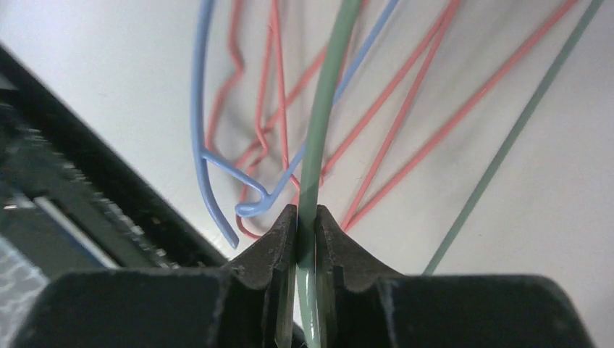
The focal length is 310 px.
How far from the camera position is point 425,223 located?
231mm

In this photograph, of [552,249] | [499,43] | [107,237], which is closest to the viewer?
[499,43]

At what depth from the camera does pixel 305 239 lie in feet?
0.398

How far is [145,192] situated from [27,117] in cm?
12.4

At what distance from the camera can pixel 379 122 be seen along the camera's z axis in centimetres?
22.0

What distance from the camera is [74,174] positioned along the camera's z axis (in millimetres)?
276

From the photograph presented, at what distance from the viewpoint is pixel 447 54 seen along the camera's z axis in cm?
20.2

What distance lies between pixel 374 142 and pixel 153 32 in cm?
18.6

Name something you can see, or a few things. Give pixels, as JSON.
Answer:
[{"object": "grey-green hanger", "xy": [324, 109]}]

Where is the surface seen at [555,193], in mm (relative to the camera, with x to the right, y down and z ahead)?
(167, 13, 209)

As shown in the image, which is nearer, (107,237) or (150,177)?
(150,177)

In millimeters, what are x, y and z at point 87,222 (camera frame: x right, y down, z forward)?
(-206, 44, 286)

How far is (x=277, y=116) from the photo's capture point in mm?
232

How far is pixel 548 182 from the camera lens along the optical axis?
8.21 inches

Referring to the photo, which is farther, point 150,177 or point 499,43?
point 150,177

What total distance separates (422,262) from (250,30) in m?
0.214

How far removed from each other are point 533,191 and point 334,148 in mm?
139

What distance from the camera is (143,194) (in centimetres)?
27.4
